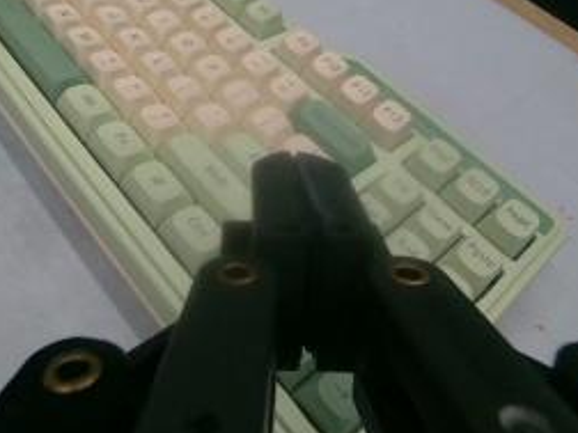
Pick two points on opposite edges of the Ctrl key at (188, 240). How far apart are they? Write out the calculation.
Actual span ~ 1.7 cm
Opposite edges: (172, 253), (212, 221)
Span in pixels = sqrt((212 - 172)**2 + (253 - 221)**2) = 51 px
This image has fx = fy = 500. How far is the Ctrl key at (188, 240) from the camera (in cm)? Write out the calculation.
Depth = focal length * actual span / span in pixels = 500 * 1.7 / 51 = 16.7 cm
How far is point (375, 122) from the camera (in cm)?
21.3
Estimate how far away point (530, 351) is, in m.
0.20
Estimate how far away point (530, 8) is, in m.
0.46
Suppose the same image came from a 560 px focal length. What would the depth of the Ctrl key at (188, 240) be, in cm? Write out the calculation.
Depth = focal length * actual span / span in pixels = 560 * 1.7 / 51 = 18.7 cm
